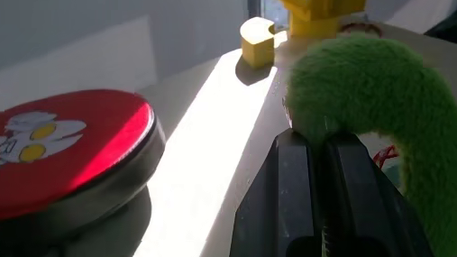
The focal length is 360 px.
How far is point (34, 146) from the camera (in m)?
0.310
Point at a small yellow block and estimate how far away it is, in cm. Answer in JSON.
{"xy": [257, 32], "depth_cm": 60.4}
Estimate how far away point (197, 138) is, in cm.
43.9
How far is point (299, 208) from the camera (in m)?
0.064
